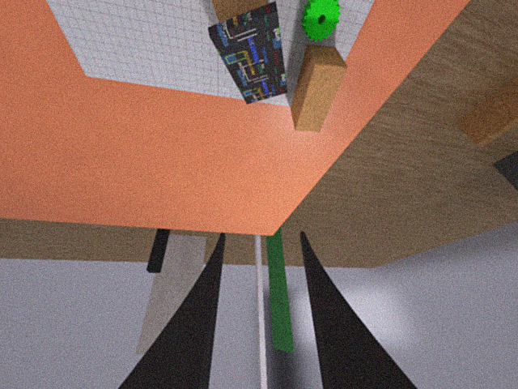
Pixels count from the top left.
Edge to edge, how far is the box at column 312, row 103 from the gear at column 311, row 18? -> Approx. 8 millimetres
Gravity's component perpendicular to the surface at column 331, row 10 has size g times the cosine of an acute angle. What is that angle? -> Approx. 0°
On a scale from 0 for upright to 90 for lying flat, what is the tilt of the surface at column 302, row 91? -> Approx. 1°
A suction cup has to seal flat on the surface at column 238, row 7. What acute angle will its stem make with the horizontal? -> Approx. 90°
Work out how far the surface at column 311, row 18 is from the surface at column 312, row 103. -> Approx. 85 millimetres
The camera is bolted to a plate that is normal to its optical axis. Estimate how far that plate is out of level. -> Approx. 56°
